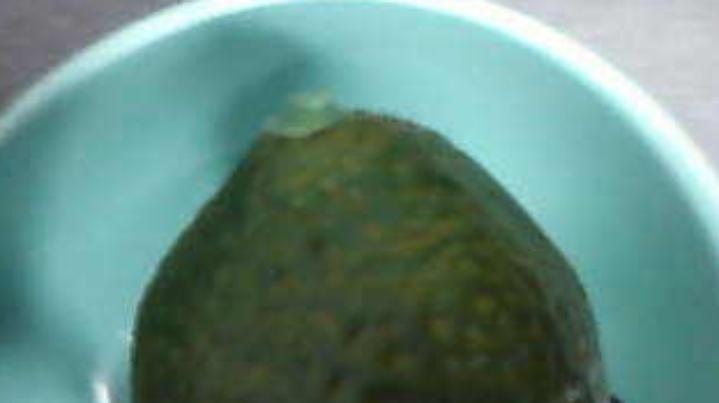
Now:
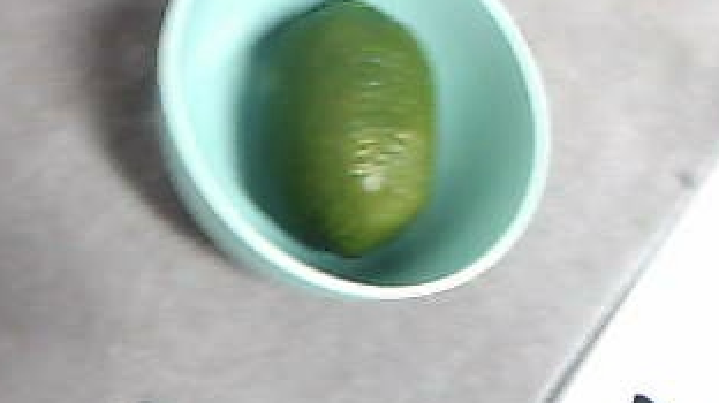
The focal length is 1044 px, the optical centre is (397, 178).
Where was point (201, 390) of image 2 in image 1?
out of view
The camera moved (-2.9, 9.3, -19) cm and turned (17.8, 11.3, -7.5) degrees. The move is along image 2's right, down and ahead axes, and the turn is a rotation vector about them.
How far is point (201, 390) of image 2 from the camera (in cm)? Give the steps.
Same point in image 1: out of view, so can't triangulate
Depth by eye ≈ 31.3 cm
